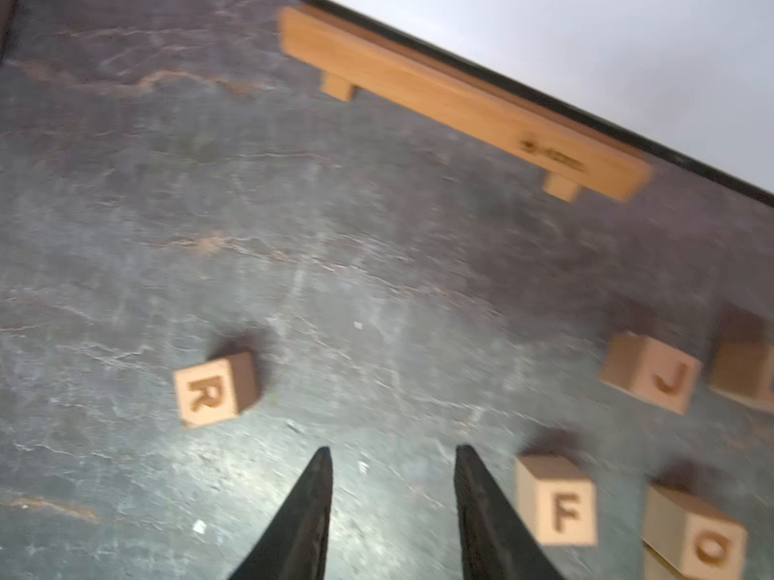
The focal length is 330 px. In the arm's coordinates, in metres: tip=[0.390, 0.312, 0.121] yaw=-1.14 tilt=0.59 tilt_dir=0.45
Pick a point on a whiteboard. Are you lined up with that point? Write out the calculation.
Whiteboard: pixel (733, 81)
Spot straight below the gripper: (395, 394)
Offset right in the picture ~ 0.135 m
Offset up in the picture ~ 0.132 m
Picture right, in the arm's axes = (cos(yaw), sin(yaw)) = (cos(-1.14), sin(-1.14)) = (0.418, -0.909)
Picture up, in the arm's axes = (-sin(yaw), cos(yaw)) = (0.909, 0.418)
Move = offset right * picture right + offset up * picture up = 0.135 * (0.418, -0.909) + 0.132 * (0.909, 0.418) = (0.176, -0.068) m
Goal = tip + move = (0.390, 0.312) + (0.176, -0.068) = (0.566, 0.244) m
Distance to move = sqrt(0.176**2 + (-0.068)**2) = 0.189 m
Lined up (within 0.02 m)? 0.189 >= 0.02, so no
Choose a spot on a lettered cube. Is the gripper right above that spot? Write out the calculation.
Lettered cube: pixel (556, 494)
Spot straight below the gripper: (395, 394)
Offset right in the picture ~ 0.085 m
Offset up in the picture ~ -0.041 m
Picture right, in the arm's axes = (cos(yaw), sin(yaw)) = (cos(-1.14), sin(-1.14)) = (0.418, -0.909)
Picture up, in the arm's axes = (-sin(yaw), cos(yaw)) = (0.909, 0.418)
Move = offset right * picture right + offset up * picture up = 0.085 * (0.418, -0.909) + (-0.041) * (0.909, 0.418) = (-0.002, -0.094) m
Goal = tip + move = (0.390, 0.312) + (-0.002, -0.094) = (0.388, 0.218) m
Distance to move = sqrt((-0.002)**2 + (-0.094)**2) = 0.094 m
Lined up (within 0.02 m)? 0.094 >= 0.02, so no
